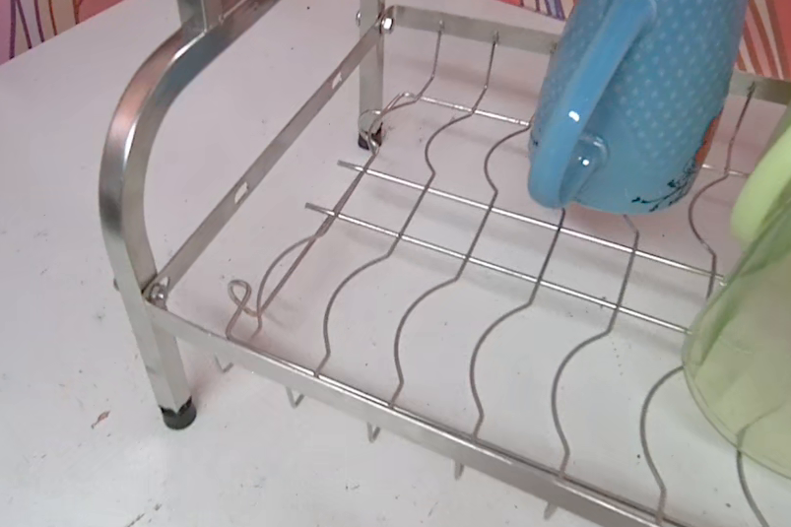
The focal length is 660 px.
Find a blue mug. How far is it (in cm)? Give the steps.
Position in the image: (636, 81)
Edges: (560, 39), (727, 90)
Size in pixels = sqrt((727 - 560)**2 + (90 - 39)**2) = 175 px
Physical size ~ 7.4 cm
Distance from the camera = focal length * physical size / size in pixels = 660 * 7.4 / 175 = 27.9 cm
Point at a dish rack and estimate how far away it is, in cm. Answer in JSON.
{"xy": [564, 298], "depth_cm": 35.1}
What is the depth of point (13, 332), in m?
0.362
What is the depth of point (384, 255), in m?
0.379
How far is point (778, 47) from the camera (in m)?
0.483
